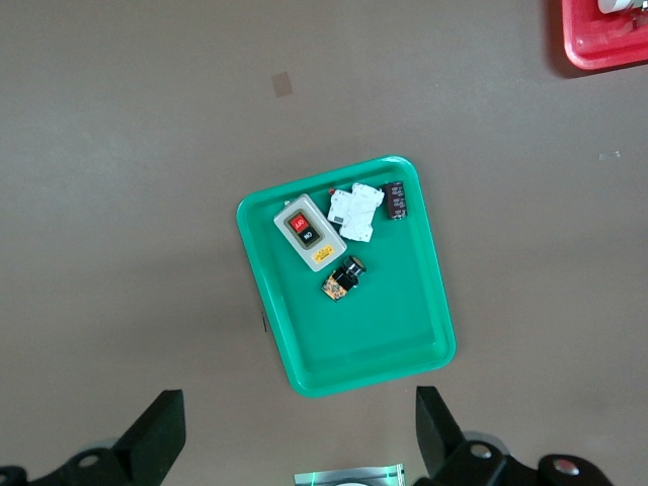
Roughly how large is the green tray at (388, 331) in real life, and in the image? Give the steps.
Physical size ≈ 33.1 cm
Edges: (321, 174), (375, 383)
Size in the image = √((375 - 321)² + (383 - 174)²) = 216 px
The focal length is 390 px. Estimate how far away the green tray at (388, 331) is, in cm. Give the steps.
Distance = focal length · physical size / size in the image = 390 · 33.1 / 216 = 59.8 cm
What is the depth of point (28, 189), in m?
0.59
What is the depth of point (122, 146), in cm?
57.5
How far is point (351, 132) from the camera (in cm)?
56.3
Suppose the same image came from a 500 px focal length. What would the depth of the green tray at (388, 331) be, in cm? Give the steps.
Distance = focal length · physical size / size in the image = 500 · 33.1 / 216 = 76.6 cm
